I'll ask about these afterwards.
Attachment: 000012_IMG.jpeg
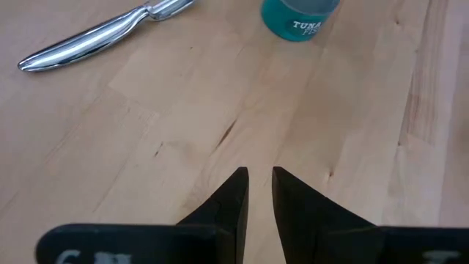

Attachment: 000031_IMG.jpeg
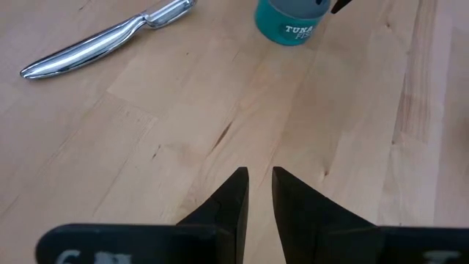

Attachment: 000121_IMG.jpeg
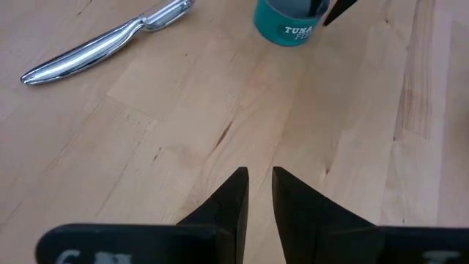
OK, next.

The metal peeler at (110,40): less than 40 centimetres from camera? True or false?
True
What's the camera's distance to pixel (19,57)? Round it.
18 centimetres
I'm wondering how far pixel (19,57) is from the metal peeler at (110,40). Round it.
7 centimetres
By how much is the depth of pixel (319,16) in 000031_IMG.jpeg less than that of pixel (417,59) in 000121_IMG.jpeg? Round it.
4 centimetres
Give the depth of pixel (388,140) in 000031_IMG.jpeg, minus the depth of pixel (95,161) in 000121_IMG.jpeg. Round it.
5 centimetres
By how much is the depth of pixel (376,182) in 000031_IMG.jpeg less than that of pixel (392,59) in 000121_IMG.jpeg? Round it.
5 centimetres
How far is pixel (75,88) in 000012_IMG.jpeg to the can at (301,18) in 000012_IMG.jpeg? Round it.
19 centimetres
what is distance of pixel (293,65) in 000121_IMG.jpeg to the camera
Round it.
22 centimetres
